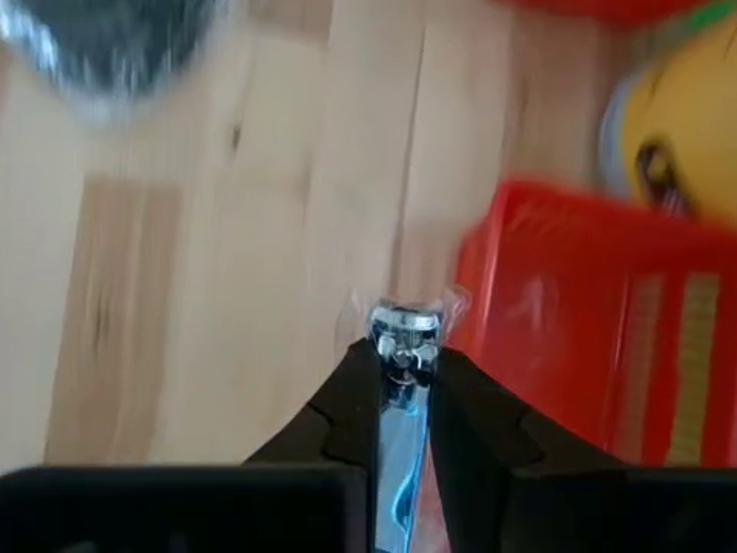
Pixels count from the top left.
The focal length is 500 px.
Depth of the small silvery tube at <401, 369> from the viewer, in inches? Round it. 4
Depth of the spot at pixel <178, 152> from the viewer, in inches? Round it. 8
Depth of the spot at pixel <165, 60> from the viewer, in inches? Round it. 8
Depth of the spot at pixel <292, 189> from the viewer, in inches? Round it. 8
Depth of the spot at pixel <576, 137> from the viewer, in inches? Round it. 10
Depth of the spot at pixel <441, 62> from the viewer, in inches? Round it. 9
